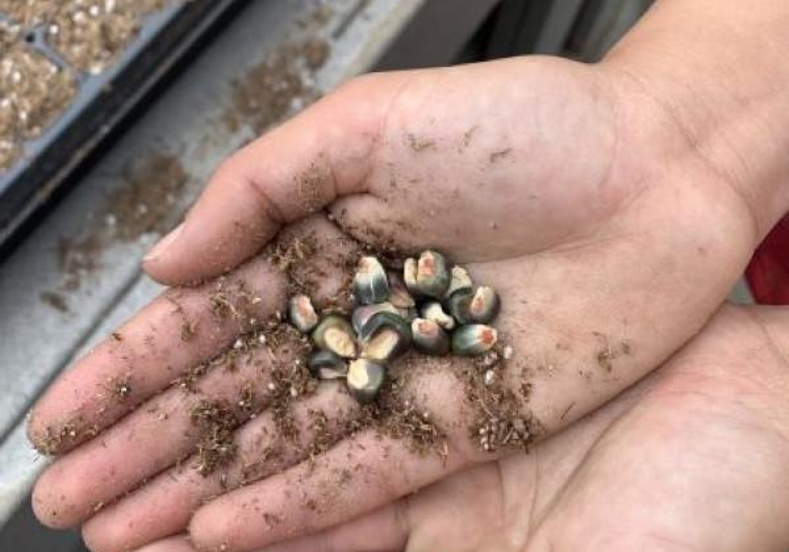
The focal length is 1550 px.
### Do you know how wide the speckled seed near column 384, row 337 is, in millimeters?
approx. 11 mm

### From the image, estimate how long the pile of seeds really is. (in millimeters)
approx. 43 mm

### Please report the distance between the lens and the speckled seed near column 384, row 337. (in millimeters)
approx. 354 mm

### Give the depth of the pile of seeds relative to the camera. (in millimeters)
approx. 354 mm

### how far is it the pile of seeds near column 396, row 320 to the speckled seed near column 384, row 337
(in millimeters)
approx. 5 mm

